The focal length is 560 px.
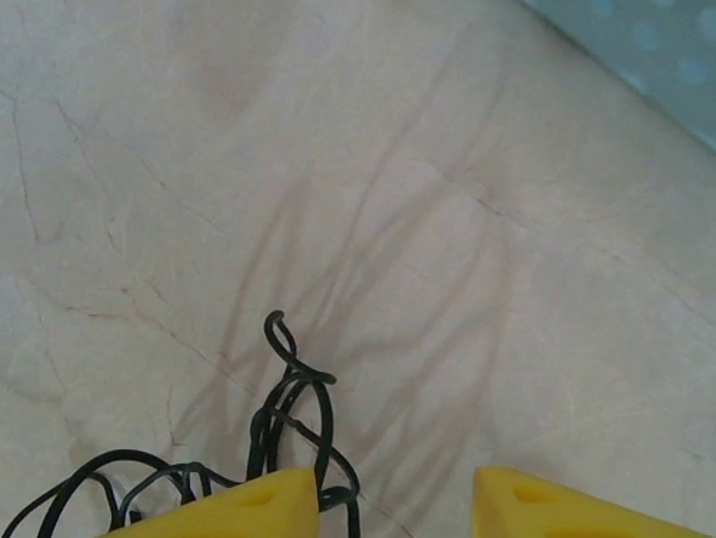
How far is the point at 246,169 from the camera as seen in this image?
17.6cm

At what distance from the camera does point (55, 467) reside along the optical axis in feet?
0.515

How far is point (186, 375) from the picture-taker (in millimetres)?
158

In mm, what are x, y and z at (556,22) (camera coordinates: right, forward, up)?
(58, 163, 72)

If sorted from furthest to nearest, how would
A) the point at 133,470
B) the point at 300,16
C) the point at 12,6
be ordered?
the point at 12,6 > the point at 300,16 > the point at 133,470

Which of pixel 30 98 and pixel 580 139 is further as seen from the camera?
pixel 30 98

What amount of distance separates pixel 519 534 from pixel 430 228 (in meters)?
0.101

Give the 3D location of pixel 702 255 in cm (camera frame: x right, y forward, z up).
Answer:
(8.8, 13.9, 0.3)

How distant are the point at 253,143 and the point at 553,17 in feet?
0.320

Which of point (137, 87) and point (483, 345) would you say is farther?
point (137, 87)

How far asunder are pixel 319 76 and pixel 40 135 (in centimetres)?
9.9

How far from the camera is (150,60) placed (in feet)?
0.655

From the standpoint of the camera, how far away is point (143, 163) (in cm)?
18.5

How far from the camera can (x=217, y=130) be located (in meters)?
0.184

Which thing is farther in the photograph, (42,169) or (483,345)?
(42,169)

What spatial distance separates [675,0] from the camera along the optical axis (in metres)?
0.119

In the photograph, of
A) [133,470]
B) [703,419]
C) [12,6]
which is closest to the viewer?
[703,419]

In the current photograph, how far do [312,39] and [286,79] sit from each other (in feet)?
0.055

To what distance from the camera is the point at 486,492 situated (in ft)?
0.255

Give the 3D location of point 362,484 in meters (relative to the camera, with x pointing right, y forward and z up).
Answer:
(0.001, 0.138, -0.054)

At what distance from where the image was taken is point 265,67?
188 mm

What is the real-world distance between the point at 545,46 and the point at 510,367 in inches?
3.86

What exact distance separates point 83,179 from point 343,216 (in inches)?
3.55
